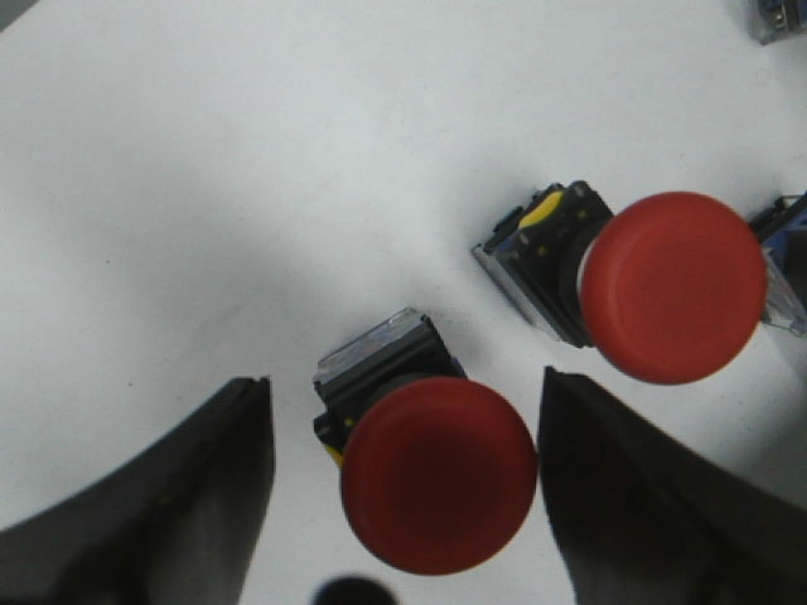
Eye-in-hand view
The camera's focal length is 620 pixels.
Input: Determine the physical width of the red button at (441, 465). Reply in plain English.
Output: Something like 37 millimetres.
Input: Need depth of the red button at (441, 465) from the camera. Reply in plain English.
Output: The red button at (441, 465) sits about 116 millimetres away.
